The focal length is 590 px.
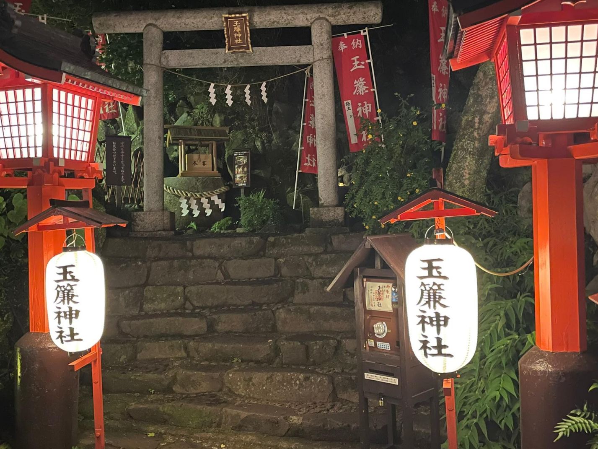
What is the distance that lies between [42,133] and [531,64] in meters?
4.61

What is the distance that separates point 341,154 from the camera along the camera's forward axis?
14.6 meters

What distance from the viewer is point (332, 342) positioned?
314 inches

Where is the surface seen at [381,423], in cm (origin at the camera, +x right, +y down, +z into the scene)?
(93, 224, 665)

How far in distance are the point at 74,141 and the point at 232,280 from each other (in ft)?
13.5

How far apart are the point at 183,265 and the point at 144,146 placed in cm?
256

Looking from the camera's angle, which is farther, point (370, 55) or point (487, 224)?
point (370, 55)

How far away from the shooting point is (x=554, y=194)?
15.4ft

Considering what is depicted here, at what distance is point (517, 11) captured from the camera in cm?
417

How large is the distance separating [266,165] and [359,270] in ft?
33.0

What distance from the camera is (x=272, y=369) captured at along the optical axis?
25.0 feet

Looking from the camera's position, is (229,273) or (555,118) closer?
(555,118)

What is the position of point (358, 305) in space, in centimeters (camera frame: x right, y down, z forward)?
(57, 78, 570)

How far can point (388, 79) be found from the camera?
1455 centimetres

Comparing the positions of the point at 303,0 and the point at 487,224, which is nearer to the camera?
the point at 487,224

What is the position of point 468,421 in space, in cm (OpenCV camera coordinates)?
(167, 194, 583)

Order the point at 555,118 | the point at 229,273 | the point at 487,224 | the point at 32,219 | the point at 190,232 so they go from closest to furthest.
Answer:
1. the point at 555,118
2. the point at 32,219
3. the point at 487,224
4. the point at 229,273
5. the point at 190,232

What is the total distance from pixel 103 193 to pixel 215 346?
4818mm

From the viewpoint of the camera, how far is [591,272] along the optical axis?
257 inches

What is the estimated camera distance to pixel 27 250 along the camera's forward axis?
799 cm

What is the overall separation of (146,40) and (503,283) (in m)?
7.85

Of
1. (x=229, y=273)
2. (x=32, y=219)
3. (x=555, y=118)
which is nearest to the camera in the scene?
(x=555, y=118)

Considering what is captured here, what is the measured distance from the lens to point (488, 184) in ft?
30.7
